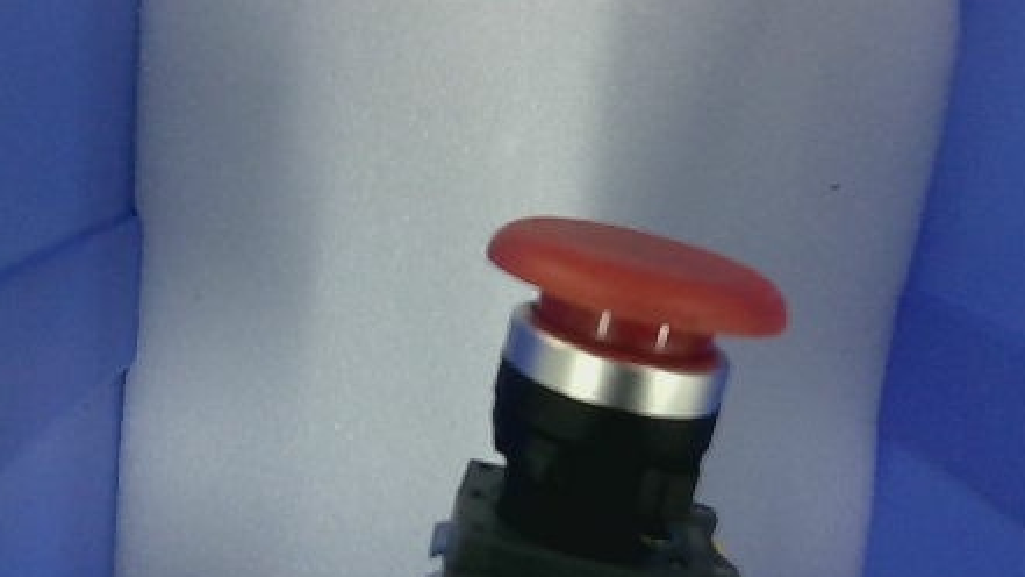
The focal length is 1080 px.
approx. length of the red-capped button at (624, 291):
4.0 centimeters
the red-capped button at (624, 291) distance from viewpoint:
13.6 centimeters
